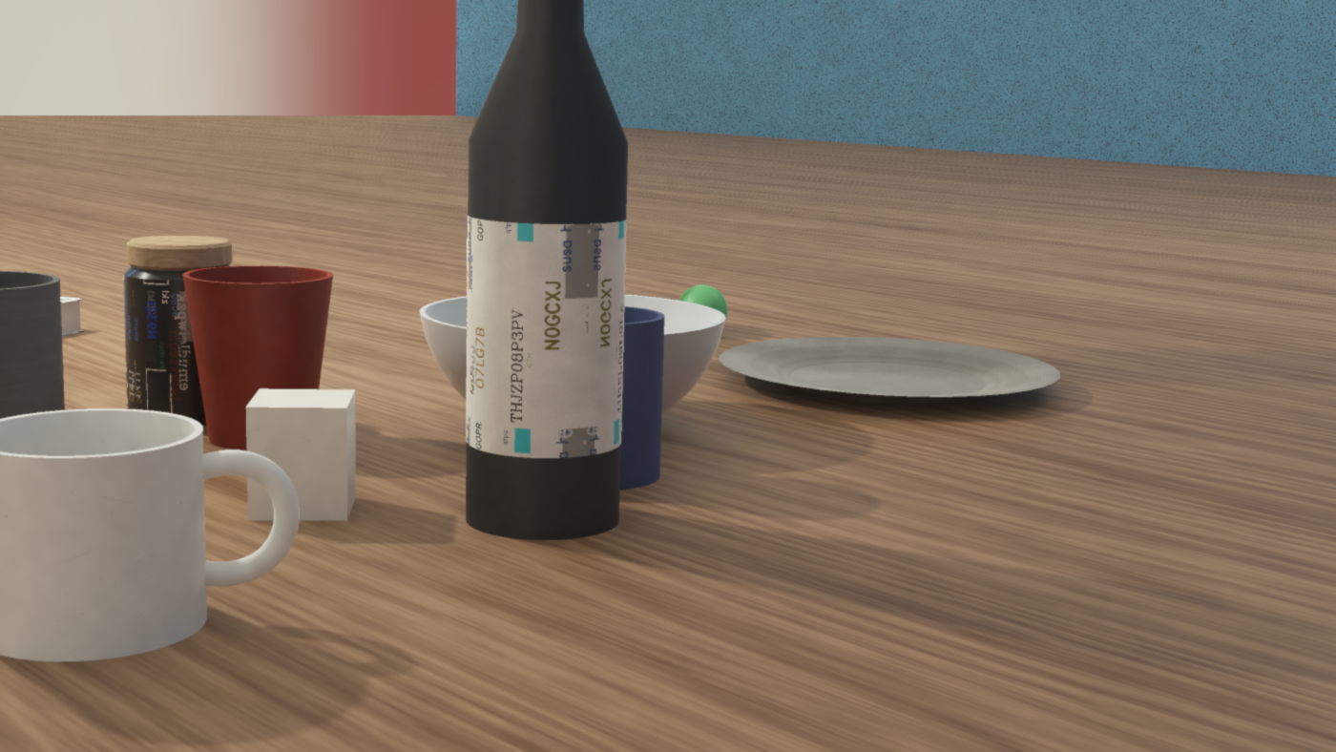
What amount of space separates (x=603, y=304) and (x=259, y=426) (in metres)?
0.18

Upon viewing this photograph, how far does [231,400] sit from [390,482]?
12.1 centimetres

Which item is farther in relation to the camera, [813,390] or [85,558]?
[813,390]

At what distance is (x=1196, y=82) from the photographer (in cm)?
436.1

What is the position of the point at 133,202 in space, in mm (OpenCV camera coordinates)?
(-790, -256, 2493)

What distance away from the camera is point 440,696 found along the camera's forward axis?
1.973 feet

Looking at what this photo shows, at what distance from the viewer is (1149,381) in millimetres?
1267

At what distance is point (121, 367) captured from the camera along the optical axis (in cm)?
120.2

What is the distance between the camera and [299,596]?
70.7cm

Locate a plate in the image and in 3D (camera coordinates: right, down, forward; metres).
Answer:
(889, 369), at (0.166, -0.005, 1.260)

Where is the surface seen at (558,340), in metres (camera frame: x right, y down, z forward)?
(-0.051, -0.017, 0.784)

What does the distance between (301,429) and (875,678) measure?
1.068ft

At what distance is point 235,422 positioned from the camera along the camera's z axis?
0.96 m

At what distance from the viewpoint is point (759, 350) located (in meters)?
1.27

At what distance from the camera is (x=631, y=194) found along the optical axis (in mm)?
2930

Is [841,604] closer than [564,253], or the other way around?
[841,604]

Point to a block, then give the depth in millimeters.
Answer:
[304, 449], 816 millimeters

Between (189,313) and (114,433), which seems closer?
(114,433)

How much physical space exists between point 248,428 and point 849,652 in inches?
12.72
